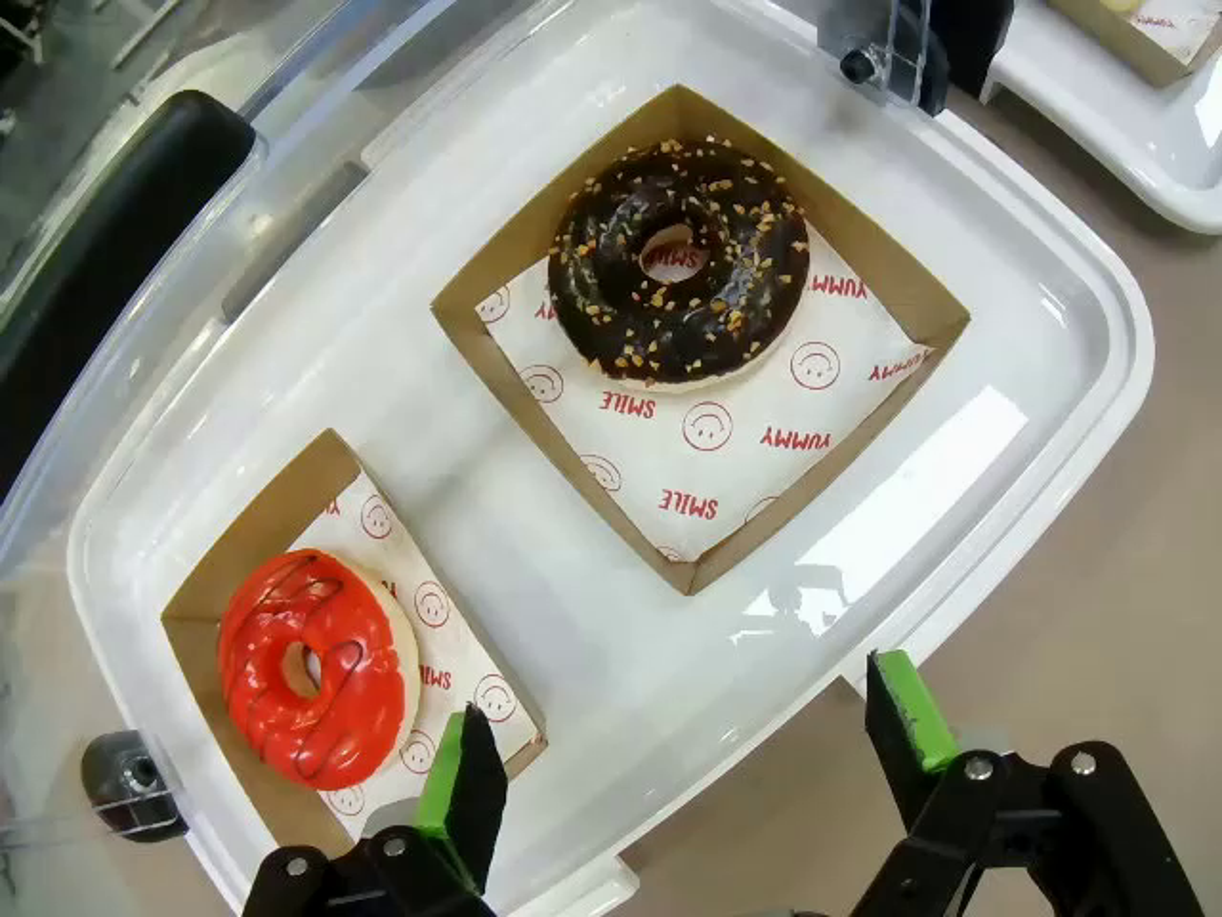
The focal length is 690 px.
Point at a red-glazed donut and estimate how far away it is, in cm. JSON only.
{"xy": [329, 740], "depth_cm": 22.9}
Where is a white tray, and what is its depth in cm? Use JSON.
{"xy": [659, 686], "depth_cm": 23.4}
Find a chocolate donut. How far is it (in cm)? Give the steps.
Position in the image: (642, 329)
Endpoints: (548, 268), (809, 255)
Apparent size = √((809 - 548)² + (268 - 255)²) = 261 px
Actual size ≈ 9.0 cm
Depth = focal length × actual size / apparent size = 690 × 9.0 / 261 = 23.8 cm
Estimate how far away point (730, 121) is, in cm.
22.4
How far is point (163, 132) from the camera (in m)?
0.066
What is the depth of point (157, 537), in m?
0.295
